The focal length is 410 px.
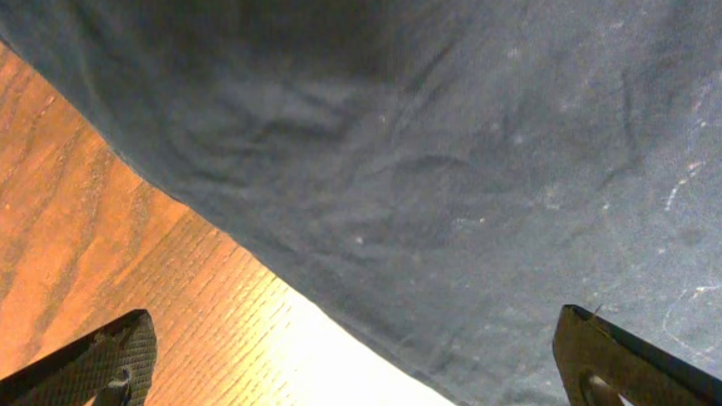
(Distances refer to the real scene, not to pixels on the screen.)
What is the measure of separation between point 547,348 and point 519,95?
12.8cm

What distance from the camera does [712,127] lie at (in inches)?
7.14

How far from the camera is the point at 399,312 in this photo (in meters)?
0.20

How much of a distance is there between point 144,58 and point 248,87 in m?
0.04

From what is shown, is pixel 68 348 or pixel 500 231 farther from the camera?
pixel 500 231

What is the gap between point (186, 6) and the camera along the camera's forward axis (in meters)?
0.16

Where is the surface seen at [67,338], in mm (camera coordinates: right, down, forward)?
(-148, 68, 201)

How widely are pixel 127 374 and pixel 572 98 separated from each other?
18.8cm

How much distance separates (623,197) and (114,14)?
0.24 metres

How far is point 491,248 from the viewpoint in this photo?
0.20m

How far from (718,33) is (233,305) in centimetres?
24.6

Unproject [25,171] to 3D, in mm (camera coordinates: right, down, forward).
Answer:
(-152, -14, 178)

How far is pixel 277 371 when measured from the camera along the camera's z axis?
210mm

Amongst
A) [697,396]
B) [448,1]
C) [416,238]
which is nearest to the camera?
[697,396]

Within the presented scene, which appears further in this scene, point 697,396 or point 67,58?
point 67,58

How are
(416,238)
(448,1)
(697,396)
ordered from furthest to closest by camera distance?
(416,238) > (448,1) > (697,396)

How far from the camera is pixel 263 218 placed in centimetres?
18.7

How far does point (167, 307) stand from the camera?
0.651 ft

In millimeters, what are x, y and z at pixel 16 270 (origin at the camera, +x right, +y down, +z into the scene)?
(-165, 32, 190)

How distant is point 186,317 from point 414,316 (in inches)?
4.45

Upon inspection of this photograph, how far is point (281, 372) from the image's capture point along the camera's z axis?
21.0cm

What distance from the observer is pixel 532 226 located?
7.58 inches

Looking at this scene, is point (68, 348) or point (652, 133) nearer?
point (68, 348)
